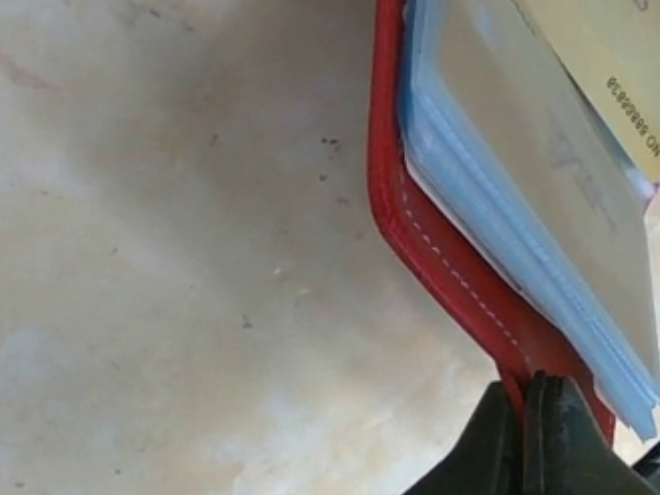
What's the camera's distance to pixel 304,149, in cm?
I'd estimate 17.5 centimetres.
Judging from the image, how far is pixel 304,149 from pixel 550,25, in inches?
Looks like 2.2 inches.
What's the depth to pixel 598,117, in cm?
Approximately 19.2 centimetres.
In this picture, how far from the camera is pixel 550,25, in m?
I'd estimate 0.176 metres.
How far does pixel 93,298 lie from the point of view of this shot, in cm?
Roughly 16.8 centimetres.
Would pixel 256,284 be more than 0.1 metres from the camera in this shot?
Yep.
